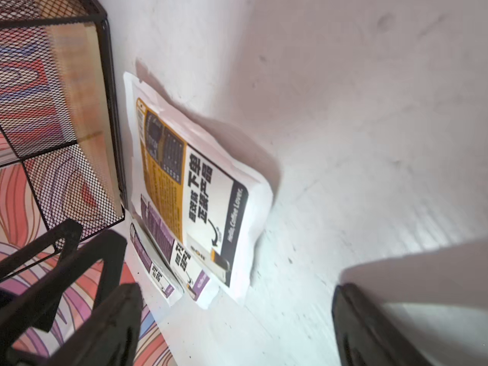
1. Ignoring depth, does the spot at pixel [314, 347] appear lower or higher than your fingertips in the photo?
lower
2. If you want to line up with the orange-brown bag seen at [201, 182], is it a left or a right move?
left
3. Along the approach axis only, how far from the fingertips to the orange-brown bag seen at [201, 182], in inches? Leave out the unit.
2.2
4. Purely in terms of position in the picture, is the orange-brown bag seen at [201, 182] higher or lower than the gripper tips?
higher
